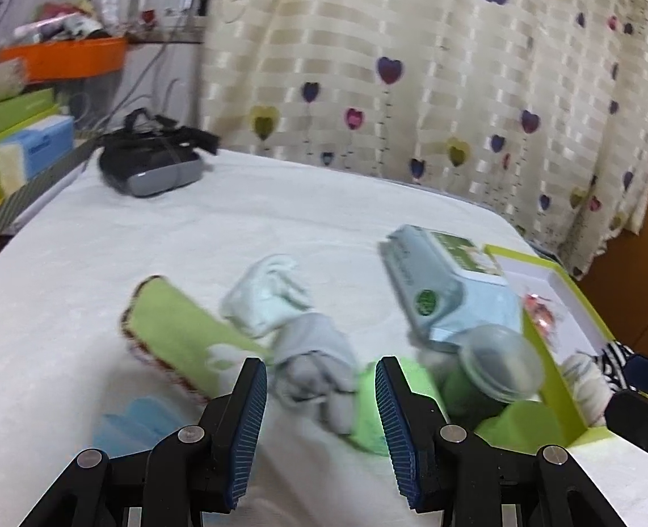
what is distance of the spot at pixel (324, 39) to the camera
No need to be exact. The spot at pixel (324, 39) sits about 23 inches away.
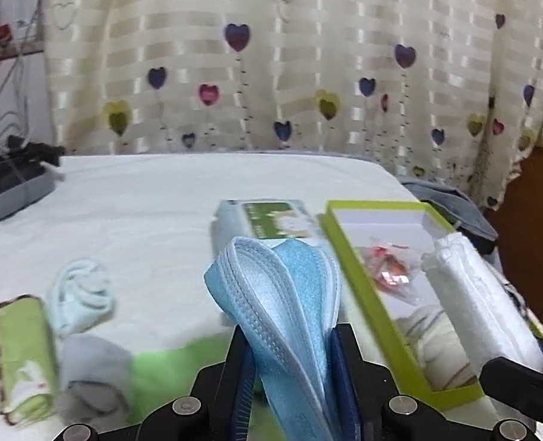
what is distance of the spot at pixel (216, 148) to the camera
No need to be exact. The spot at pixel (216, 148) sits about 33 inches away.
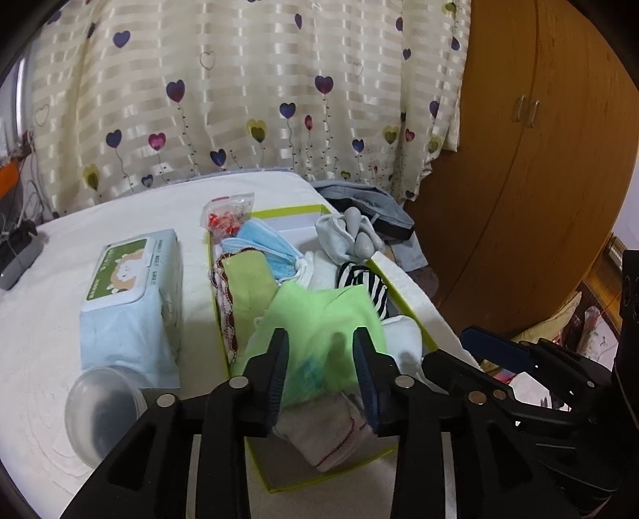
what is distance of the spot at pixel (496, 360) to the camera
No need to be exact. The spot at pixel (496, 360) sits about 5 inches away.
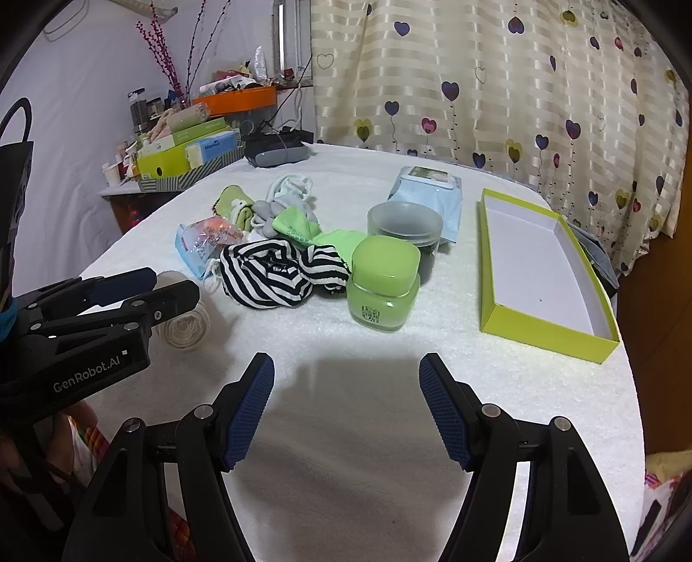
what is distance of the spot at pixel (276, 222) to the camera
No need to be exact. The spot at pixel (276, 222) sits about 9 inches away.
